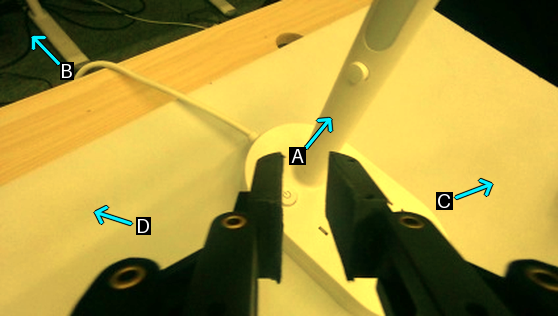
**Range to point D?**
8.3 in, roughly.

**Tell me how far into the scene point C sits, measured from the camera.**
Depth: 11.5 in.

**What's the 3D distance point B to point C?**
They're about 67.9 in apart.

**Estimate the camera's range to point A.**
I'd say 6.2 in.

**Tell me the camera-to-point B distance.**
I'd estimate 49.7 in.

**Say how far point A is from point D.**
Close to 7.2 in.

